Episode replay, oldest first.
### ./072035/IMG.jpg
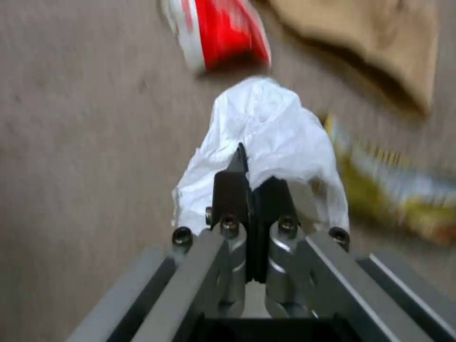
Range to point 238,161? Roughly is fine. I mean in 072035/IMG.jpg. 5 in or so.
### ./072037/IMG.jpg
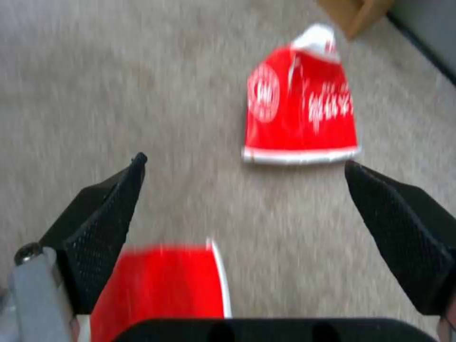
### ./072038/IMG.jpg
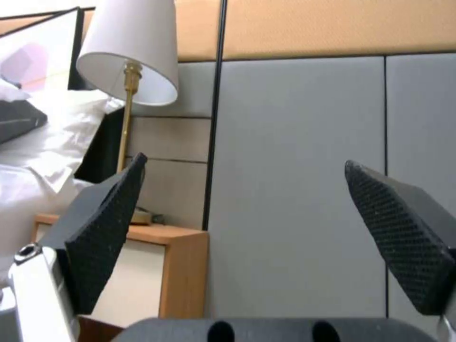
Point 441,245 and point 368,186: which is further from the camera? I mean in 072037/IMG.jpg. That would be point 368,186.
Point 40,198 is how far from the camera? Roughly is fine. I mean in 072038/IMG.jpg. 23 in from the camera.
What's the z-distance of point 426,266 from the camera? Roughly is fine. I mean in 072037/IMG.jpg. 3 in or so.
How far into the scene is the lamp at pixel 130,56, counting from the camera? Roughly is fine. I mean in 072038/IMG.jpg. 23 in or so.
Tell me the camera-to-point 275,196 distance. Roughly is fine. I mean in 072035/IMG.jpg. It's 4 in away.
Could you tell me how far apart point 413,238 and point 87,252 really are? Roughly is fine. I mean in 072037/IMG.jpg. About 4 in.
